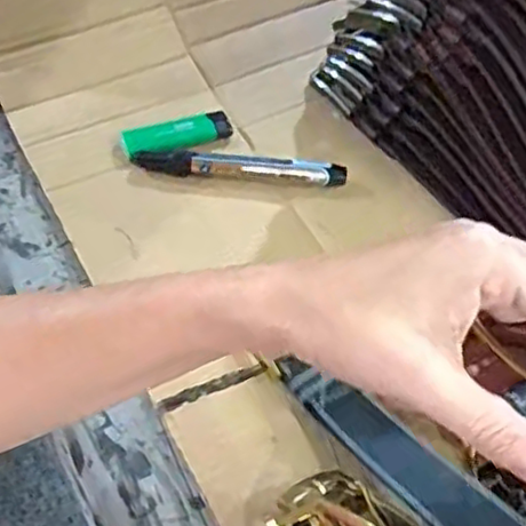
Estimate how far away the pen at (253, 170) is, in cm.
52.4
